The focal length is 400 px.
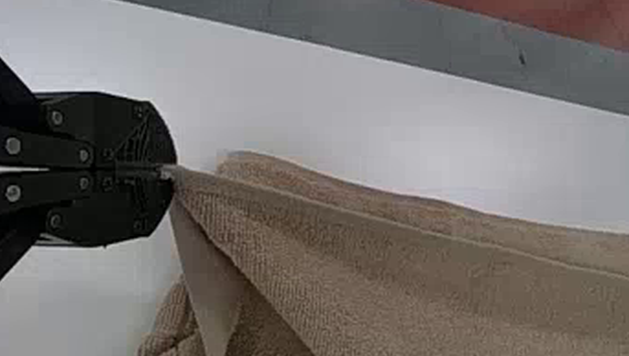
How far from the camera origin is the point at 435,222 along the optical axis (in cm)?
31.6

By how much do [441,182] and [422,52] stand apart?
5.136 ft

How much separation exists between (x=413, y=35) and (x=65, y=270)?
1.824 metres

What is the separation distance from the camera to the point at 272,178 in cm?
29.9

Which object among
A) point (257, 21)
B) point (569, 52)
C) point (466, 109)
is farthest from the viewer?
point (569, 52)

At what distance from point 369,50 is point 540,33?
1.095m

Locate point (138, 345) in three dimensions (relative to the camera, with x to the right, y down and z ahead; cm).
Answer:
(-10.3, 9.8, 23.1)

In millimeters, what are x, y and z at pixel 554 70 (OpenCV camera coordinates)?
(1185, -530, 1945)

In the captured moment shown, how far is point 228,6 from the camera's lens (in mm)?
1603

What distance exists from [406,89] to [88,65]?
283 mm

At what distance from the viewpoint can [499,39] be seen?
6.490ft

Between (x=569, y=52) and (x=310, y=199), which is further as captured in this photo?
(x=569, y=52)

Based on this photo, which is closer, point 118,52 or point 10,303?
point 10,303

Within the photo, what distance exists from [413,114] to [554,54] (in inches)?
82.46

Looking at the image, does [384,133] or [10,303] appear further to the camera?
[384,133]

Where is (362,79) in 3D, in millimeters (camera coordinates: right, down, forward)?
(46, -95, 382)

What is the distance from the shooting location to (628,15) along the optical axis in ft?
8.220

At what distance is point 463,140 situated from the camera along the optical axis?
37.5cm

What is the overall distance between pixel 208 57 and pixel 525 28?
88.52 inches

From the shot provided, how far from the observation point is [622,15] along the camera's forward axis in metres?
2.485

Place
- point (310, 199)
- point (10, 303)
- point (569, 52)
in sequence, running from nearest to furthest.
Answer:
point (10, 303) < point (310, 199) < point (569, 52)

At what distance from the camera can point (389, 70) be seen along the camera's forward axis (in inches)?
15.66

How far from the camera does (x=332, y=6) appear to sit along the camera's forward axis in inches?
69.91
